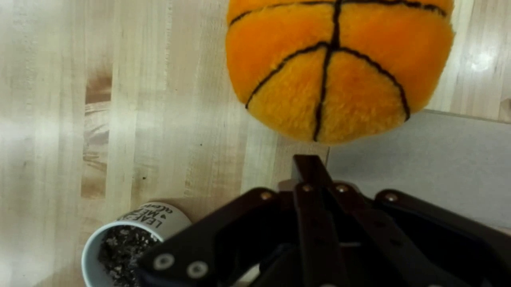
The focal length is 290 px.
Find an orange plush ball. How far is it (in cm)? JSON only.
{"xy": [359, 79], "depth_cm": 14.2}
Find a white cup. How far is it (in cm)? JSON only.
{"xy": [171, 217], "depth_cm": 25.2}
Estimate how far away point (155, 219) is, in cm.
23.6
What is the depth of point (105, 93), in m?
0.273
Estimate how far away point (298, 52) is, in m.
0.144
